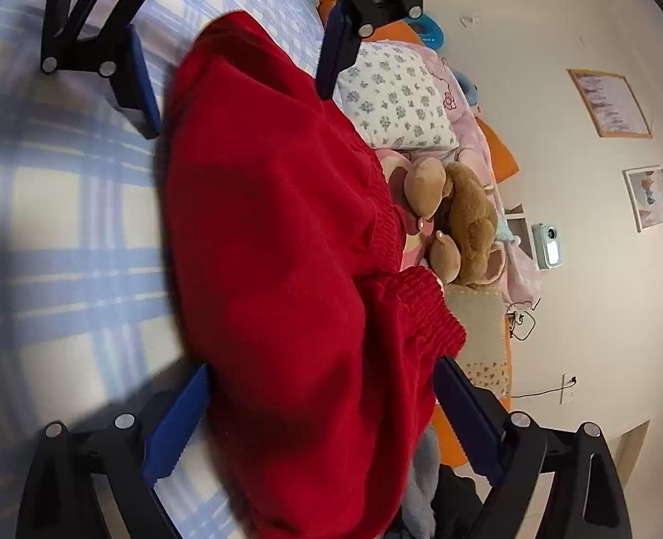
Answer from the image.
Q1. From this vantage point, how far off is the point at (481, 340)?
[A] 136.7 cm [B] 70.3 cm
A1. B

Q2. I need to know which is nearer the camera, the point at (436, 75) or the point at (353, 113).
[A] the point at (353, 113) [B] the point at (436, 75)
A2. A

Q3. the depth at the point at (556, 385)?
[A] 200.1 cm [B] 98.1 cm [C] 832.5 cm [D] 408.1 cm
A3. B

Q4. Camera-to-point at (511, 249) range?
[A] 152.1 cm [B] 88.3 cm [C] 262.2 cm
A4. B

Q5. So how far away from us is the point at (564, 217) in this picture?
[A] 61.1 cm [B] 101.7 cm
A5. B

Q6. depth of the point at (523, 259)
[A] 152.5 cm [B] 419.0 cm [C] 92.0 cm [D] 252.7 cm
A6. C

